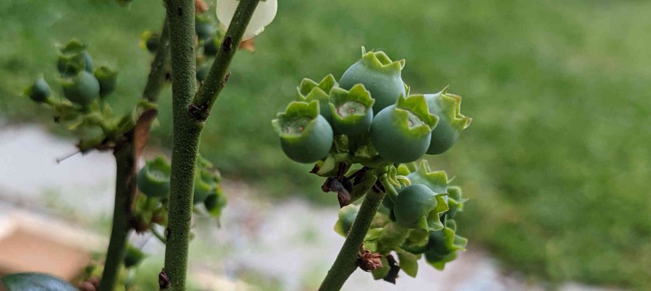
Q1. Estimate the physical length of the cluster of young berries @ x=381, y=158 from the picture. Measure in mm.
A1. Looks like 32 mm.

Q2. Report the depth value at the cluster of young berries @ x=381, y=158. Measure in mm.
A2. I'd estimate 143 mm.

Q3. How far apart are the cluster of young berries @ x=381, y=158 and the green unripe blueberry @ x=403, y=130 in real space, point to point? Measure in mm.
A3. My estimate is 9 mm.

